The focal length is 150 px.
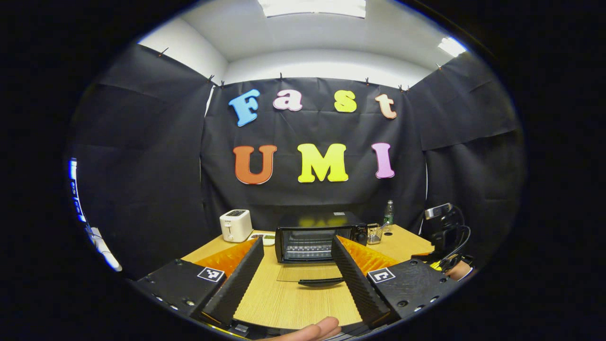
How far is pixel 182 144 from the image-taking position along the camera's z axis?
0.734 meters

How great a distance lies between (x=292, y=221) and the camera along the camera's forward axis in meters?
0.539

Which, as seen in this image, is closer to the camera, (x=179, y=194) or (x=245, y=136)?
(x=179, y=194)

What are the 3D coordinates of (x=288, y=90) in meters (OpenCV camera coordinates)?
(-0.097, -0.741, 1.016)

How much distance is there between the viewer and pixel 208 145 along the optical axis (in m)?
0.920

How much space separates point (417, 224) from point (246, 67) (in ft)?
7.765

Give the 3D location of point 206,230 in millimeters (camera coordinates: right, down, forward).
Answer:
(-669, 458, 851)

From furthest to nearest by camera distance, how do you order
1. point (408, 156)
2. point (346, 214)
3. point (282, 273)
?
point (408, 156)
point (346, 214)
point (282, 273)

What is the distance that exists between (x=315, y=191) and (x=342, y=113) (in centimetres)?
65.6

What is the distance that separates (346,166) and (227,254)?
95.0 cm

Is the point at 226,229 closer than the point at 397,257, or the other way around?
the point at 397,257

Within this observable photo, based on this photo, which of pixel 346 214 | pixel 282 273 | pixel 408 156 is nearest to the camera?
pixel 282 273

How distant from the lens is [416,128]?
3.085ft

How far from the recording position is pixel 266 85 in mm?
1019

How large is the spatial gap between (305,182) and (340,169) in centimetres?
24.9

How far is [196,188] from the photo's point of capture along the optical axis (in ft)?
2.732

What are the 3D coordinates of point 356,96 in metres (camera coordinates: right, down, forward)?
(0.453, -0.712, 1.021)

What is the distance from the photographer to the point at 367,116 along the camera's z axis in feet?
3.259

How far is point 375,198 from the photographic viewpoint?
93.6 centimetres

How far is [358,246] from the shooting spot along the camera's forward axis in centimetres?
11.5

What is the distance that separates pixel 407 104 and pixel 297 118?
1.039 m

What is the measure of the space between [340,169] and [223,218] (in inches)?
29.97

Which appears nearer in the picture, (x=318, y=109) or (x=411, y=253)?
(x=411, y=253)
